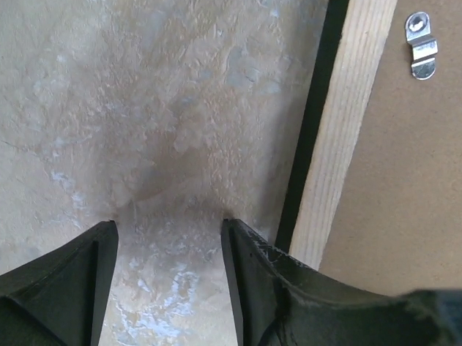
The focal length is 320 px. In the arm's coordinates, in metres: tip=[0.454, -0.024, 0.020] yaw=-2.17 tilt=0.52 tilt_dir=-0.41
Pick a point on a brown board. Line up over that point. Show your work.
Brown board: pixel (410, 241)
Spot straight below the gripper: (172, 223)
Offset right in the picture ≈ 0.113 m
Offset up in the picture ≈ -0.005 m
Picture right, in the arm's axes = (cos(yaw), sin(yaw)) = (cos(-2.17), sin(-2.17)) = (-0.564, -0.826)
Picture up, in the arm's axes = (-sin(yaw), cos(yaw)) = (0.826, -0.564)
Move = offset right · picture right + offset up · picture up = 0.113 · (-0.564, -0.826) + (-0.005) · (0.826, -0.564) = (-0.068, -0.091) m
New position = tip + move = (0.454, -0.024) + (-0.068, -0.091) = (0.386, -0.115) m
Length of the move = √((-0.068)² + (-0.091)²) = 0.114 m
Lined up before moving (within 0.02 m)? 0.114 ≥ 0.02, so no
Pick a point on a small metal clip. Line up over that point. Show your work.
Small metal clip: pixel (423, 42)
Spot straight below the gripper: (172, 223)
Offset right in the picture ≈ 0.095 m
Offset up in the picture ≈ 0.081 m
Picture right, in the arm's axes = (cos(yaw), sin(yaw)) = (cos(-2.17), sin(-2.17)) = (-0.564, -0.826)
Picture up, in the arm's axes = (-sin(yaw), cos(yaw)) = (0.826, -0.564)
Move = offset right · picture right + offset up · picture up = 0.095 · (-0.564, -0.826) + 0.081 · (0.826, -0.564) = (0.013, -0.124) m
New position = tip + move = (0.454, -0.024) + (0.013, -0.124) = (0.467, -0.148) m
Length of the move = √(0.013² + (-0.124)²) = 0.125 m
Lined up before moving (within 0.02 m)? 0.125 ≥ 0.02, so no
